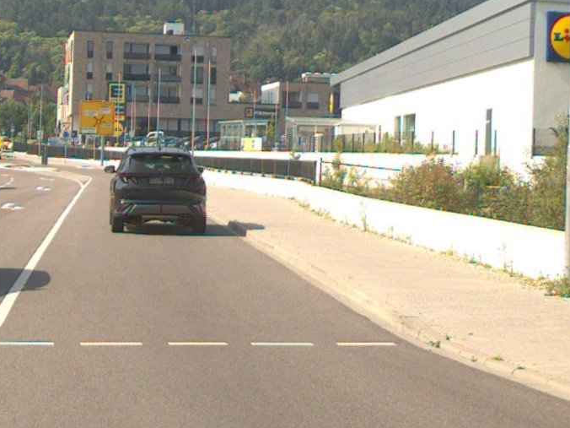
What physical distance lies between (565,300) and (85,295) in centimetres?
495

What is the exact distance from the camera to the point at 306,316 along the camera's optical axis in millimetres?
12962

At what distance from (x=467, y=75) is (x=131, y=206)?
4506 centimetres

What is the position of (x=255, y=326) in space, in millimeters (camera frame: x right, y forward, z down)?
(-266, 12166, 950)

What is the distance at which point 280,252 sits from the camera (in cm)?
2156

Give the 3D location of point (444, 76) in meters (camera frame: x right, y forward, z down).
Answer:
(8.66, 74.49, -7.15)

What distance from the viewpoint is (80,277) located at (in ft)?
54.9

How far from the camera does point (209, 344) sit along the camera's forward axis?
11.0 m

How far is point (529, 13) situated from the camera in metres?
56.2

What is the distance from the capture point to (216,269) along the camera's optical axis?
59.7 ft

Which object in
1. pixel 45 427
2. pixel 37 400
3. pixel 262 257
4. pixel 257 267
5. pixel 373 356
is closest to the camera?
pixel 45 427

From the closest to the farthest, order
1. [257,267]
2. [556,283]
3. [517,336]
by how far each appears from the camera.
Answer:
[517,336]
[556,283]
[257,267]

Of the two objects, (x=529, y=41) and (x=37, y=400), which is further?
(x=529, y=41)

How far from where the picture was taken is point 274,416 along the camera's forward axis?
801cm

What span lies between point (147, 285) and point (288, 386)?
6968mm

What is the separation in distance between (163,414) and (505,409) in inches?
82.1

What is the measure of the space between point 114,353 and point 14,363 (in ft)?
3.14

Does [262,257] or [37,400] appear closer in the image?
[37,400]

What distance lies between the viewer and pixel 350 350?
1074cm

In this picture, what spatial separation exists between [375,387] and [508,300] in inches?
192

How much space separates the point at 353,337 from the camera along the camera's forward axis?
1158 cm

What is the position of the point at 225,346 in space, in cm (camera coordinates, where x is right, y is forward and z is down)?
(-47, 1089, 100)

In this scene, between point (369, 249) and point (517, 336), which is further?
point (369, 249)
